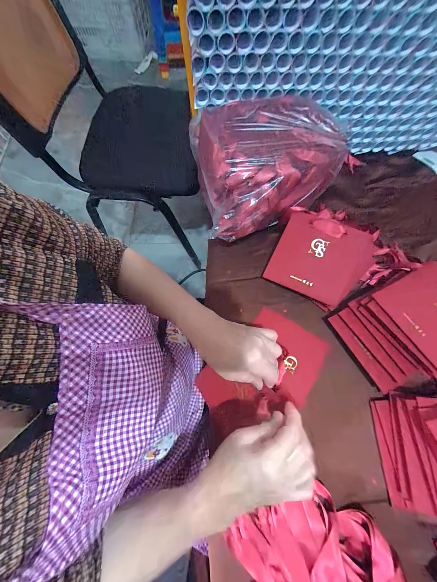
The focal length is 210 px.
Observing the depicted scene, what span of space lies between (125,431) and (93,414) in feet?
0.14

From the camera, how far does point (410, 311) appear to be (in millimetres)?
345

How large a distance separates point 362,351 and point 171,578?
0.93m

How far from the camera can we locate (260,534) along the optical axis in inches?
12.01

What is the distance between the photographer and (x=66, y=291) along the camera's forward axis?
206 millimetres

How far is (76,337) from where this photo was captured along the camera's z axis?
0.662 ft

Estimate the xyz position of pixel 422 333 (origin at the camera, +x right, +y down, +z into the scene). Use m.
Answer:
(0.316, 0.066, 0.332)

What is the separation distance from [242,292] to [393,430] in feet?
1.10

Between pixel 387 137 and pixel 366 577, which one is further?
pixel 387 137

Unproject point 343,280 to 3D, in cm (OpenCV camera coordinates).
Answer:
(22.8, -2.0, 38.9)

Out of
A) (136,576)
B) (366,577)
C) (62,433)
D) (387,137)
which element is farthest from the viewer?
(387,137)

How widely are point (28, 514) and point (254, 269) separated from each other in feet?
1.38

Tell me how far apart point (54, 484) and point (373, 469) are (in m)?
0.44

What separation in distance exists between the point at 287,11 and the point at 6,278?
528 millimetres

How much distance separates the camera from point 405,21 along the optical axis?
1.140 feet

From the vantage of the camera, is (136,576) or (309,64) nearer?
(136,576)

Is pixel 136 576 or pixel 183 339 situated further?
pixel 183 339

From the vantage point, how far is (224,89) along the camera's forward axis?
414 mm

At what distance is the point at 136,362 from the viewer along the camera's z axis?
0.806 feet

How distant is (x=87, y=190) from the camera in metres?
0.67

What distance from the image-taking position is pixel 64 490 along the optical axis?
171 millimetres

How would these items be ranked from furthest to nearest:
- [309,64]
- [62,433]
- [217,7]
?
[309,64]
[217,7]
[62,433]

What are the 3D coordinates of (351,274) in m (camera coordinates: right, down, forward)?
(0.239, -0.029, 0.385)
